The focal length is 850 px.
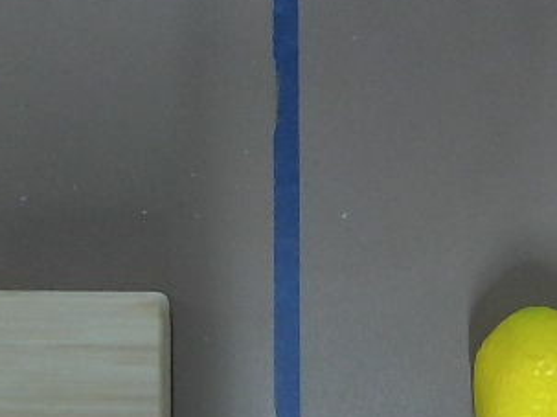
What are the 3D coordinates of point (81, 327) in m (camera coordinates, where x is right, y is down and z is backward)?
(-0.073, 0.044, -0.330)

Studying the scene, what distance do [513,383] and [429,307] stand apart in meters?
0.05

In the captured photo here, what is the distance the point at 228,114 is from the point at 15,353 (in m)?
0.12

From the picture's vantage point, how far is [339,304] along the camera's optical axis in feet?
1.09

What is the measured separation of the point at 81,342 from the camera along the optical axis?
331 millimetres

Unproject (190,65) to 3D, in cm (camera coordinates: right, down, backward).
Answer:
(-3.4, -5.5, -32.8)

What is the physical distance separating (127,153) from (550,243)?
0.17m

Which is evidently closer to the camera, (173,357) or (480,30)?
(480,30)

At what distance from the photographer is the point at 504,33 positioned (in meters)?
0.31

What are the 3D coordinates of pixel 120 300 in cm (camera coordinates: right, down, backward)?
(-5.9, 3.4, -32.9)

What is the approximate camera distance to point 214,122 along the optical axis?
0.33m

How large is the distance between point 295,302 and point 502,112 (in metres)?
0.11

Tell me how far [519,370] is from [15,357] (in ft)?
0.60

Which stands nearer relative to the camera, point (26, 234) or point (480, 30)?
point (480, 30)

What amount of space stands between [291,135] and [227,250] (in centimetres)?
5.1

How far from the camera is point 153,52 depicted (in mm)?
329

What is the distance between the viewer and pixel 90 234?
0.34 meters

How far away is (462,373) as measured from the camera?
0.33m

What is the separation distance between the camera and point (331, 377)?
13.18 inches

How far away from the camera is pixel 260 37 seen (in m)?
0.32
